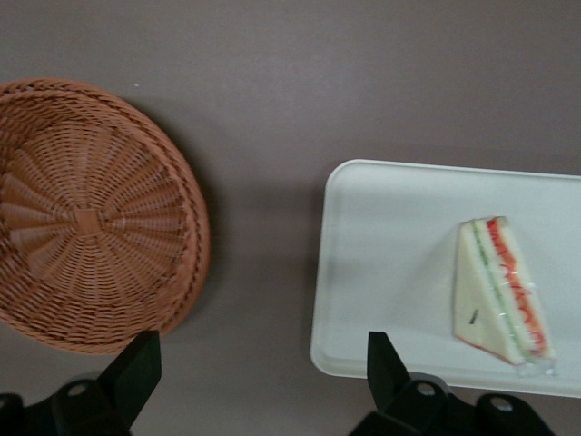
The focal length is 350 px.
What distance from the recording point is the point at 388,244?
0.399 meters

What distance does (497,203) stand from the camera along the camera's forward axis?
15.03 inches

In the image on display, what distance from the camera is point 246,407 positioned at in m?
0.468

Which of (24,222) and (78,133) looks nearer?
(78,133)

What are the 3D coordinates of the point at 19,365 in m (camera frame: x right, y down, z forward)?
(-0.368, 0.192, 0.472)

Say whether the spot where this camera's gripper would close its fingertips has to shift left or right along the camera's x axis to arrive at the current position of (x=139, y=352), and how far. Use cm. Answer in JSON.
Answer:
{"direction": "left", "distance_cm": 4.4}

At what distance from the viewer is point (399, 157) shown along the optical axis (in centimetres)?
37.7

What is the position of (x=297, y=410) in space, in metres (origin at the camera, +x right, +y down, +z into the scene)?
(0.006, 0.249, 0.465)

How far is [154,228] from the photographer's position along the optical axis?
1.305ft

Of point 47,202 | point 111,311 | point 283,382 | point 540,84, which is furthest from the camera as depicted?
point 283,382

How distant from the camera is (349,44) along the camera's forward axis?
1.155ft

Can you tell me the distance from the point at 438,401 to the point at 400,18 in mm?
357

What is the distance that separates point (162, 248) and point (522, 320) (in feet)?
1.234

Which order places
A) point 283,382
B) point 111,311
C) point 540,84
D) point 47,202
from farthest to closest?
point 283,382 > point 111,311 > point 47,202 > point 540,84

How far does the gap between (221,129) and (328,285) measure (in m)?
0.214

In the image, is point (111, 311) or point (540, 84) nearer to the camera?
point (540, 84)

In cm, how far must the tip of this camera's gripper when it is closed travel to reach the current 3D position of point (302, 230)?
24.4

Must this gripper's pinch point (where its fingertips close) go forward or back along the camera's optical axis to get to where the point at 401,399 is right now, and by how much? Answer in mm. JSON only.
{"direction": "back", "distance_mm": 64}

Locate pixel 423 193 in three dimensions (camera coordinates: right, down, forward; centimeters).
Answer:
(14.2, -3.2, 38.3)

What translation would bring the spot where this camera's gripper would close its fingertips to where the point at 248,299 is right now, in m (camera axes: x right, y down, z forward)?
(-0.042, 0.040, 0.264)

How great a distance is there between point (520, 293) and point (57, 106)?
48.4 cm

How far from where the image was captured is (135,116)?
12.71 inches

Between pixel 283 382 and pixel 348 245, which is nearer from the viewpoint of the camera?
pixel 348 245

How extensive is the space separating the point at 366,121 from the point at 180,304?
0.906 feet

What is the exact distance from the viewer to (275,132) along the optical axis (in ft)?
1.237

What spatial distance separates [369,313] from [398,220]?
0.119 meters

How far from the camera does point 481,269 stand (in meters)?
0.354
